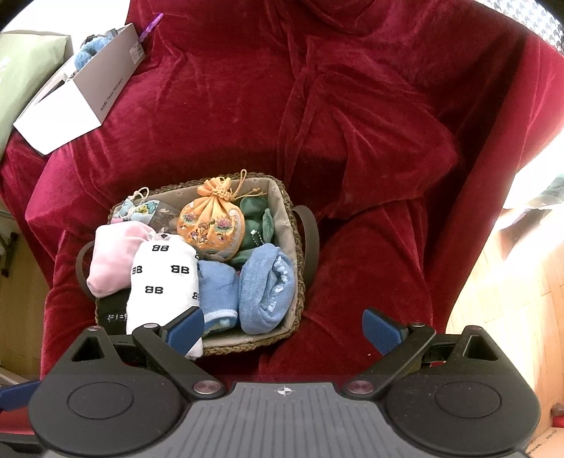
Q: How far from the larger blue textured cloth roll at (268,289) is the small pale blue pouch at (139,208)? Answer in a sentence.
A: My estimate is 19.0cm.
Q: Quick one: depth of the larger blue textured cloth roll at (268,289)? Tell me briefly.
A: About 22.6cm.
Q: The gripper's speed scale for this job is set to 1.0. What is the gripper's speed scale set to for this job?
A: The gripper's speed scale is set to 1.0.
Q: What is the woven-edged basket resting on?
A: The basket is resting on a red velvet cloth.
Q: hey which is further back, the point at (256,220) or the orange embroidered drawstring pouch at (212,224)
Answer in a sentence.
A: That's the point at (256,220).
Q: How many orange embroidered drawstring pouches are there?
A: There is one orange embroidered drawstring pouch.
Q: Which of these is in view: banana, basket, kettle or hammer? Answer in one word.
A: Basket
